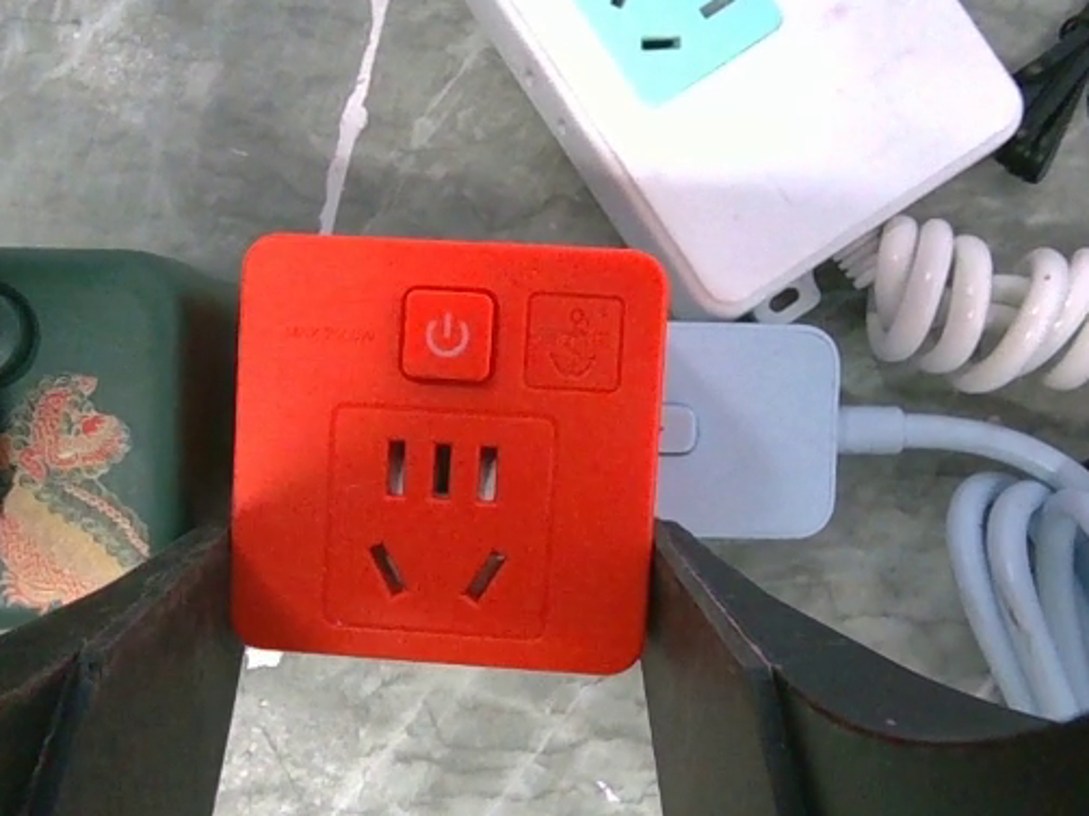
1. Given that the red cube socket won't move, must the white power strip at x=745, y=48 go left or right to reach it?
left
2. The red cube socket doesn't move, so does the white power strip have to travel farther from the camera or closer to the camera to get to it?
closer
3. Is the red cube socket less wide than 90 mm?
yes
